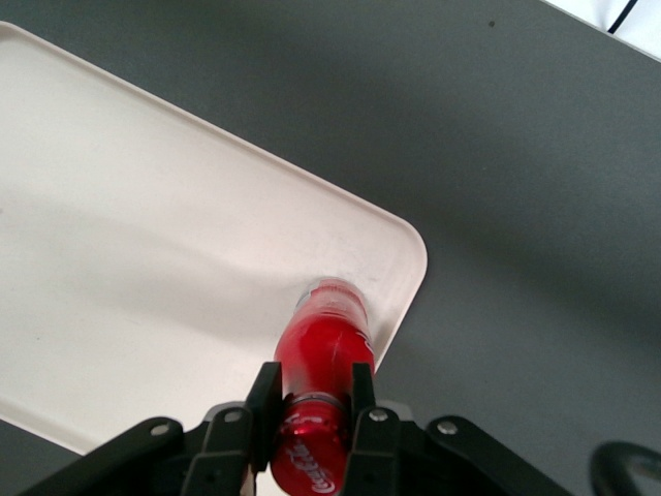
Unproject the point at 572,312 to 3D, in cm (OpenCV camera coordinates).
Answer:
(18.9, 5.1, 31.4)

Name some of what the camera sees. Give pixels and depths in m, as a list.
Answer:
- red bottle (321, 346): 0.166 m
- tray (156, 258): 0.297 m

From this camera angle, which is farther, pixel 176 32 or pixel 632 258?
pixel 632 258

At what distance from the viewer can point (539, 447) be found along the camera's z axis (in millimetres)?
318

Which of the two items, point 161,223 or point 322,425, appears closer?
point 322,425

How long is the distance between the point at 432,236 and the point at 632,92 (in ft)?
0.63

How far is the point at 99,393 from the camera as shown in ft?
0.98

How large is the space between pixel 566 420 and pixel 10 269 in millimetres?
446

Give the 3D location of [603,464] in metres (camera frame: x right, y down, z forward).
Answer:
(0.219, 0.176, 0.321)

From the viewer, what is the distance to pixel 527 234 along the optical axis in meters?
0.31

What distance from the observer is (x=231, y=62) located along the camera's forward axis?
0.961 ft

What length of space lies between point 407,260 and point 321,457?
0.20 m

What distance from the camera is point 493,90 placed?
0.991 ft

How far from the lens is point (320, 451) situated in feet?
0.38

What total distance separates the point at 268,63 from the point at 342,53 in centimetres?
5.6

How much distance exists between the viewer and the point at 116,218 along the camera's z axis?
11.57 inches

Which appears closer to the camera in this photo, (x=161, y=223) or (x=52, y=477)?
(x=52, y=477)

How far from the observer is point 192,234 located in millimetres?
297
